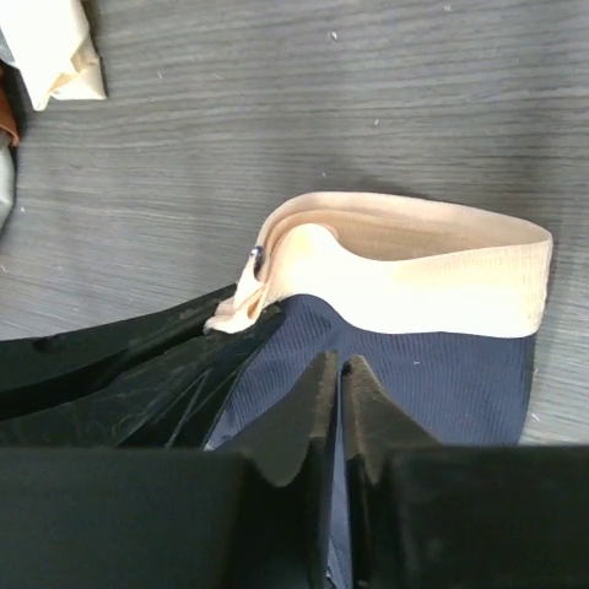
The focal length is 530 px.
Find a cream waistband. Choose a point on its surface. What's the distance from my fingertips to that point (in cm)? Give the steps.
Where the fingertips would meet: pixel (336, 365), depth ≈ 14.9 cm
Cream waistband: pixel (416, 264), depth ≈ 17.8 cm
Ahead = object depth − fingertip depth = 17.8 − 14.9 = 2.9 cm
Right of the fingertips ≈ 2.6 cm
Down from the fingertips ≈ -3.0 cm
Distance = √(ahead² + right² + down²) = √(2.9² + 2.6² + (-3.0)²) = 4.9 cm
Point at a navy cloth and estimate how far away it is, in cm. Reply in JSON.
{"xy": [452, 374], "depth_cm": 22.3}
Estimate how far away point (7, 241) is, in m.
0.373
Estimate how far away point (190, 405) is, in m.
0.193
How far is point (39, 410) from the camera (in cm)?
15.4
